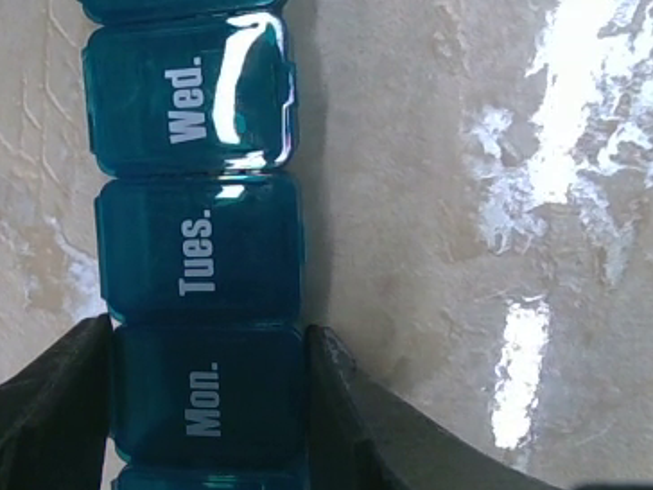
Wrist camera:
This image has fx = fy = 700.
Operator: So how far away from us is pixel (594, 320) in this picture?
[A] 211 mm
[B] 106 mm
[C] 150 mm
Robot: [C]
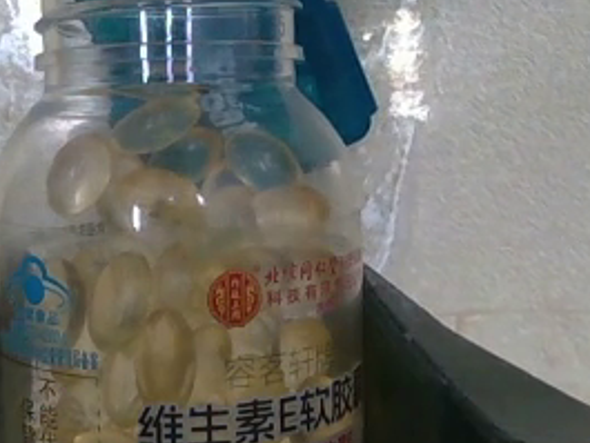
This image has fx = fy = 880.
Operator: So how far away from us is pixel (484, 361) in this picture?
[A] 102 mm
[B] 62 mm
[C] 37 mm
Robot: [A]
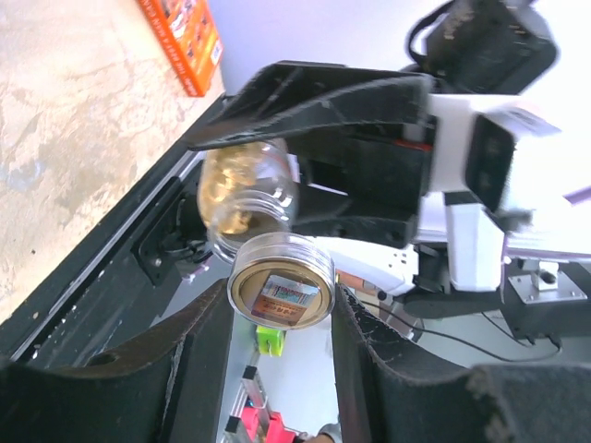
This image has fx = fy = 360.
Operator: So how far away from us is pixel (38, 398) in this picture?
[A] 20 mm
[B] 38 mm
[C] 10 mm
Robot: [B]
